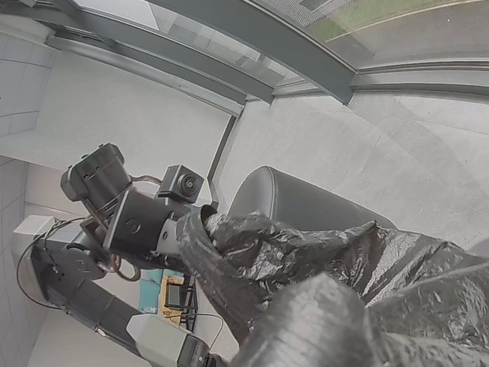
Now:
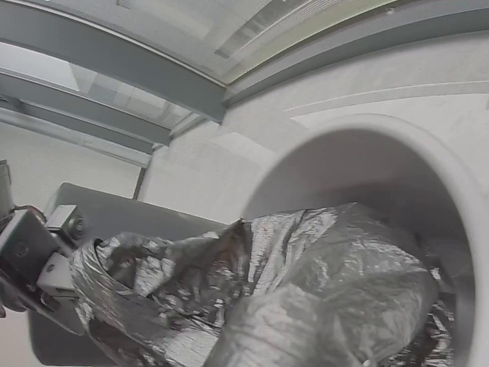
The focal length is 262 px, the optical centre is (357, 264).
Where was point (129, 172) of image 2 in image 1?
[219, 118]
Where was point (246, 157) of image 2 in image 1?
[382, 151]
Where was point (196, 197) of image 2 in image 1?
[315, 168]
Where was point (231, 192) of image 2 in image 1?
[362, 177]
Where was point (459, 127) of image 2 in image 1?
out of view
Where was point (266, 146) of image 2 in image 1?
[405, 148]
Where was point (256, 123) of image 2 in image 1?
[392, 121]
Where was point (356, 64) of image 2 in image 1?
out of view
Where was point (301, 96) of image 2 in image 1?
[443, 113]
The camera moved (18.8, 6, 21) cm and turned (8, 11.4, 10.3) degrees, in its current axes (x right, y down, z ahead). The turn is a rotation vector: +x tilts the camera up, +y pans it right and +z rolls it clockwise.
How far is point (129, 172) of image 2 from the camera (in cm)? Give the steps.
In image 1: (219, 118)
Lens distortion: too large to triangulate
Depth ~ 263.7 cm
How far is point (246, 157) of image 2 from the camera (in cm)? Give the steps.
In image 1: (382, 151)
Lens distortion: too large to triangulate
Depth ~ 76.4 cm
